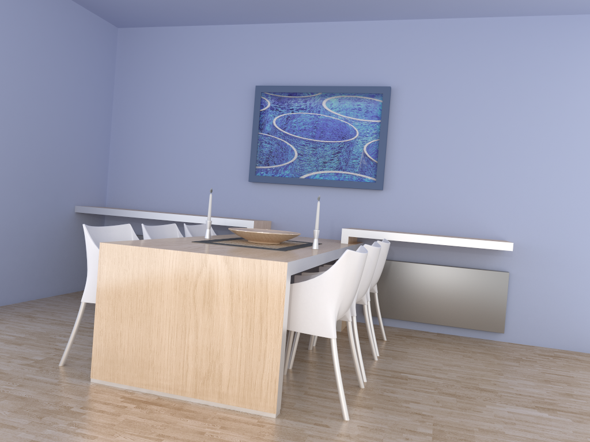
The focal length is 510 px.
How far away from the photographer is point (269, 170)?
15.6 ft

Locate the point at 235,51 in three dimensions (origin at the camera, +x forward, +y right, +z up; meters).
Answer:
(4.92, -0.57, 1.63)

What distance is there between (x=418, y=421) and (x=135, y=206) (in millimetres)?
3731

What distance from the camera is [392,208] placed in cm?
450

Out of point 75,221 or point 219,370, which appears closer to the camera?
point 219,370

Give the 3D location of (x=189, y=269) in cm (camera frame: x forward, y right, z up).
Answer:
(246, -51, -23)

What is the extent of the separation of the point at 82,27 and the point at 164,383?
371 cm

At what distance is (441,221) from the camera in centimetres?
438

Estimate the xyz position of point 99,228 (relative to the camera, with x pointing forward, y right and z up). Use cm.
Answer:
(305, -116, -4)

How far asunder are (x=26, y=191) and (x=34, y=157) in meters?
0.30

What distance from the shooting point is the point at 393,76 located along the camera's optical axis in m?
4.50

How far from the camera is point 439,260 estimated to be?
4.39 m

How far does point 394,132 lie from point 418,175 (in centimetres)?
43

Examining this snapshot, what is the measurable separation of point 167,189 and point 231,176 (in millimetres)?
700

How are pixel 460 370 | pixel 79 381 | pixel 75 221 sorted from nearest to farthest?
pixel 79 381
pixel 460 370
pixel 75 221

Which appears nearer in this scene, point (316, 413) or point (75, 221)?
point (316, 413)

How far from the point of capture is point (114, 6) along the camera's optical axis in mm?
4689

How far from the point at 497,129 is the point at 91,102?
376 centimetres

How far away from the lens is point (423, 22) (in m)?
4.43

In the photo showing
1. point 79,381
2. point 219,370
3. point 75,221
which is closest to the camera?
point 219,370

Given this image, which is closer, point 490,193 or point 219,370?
point 219,370

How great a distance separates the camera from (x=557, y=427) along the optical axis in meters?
2.49

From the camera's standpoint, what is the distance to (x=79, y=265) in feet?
16.4
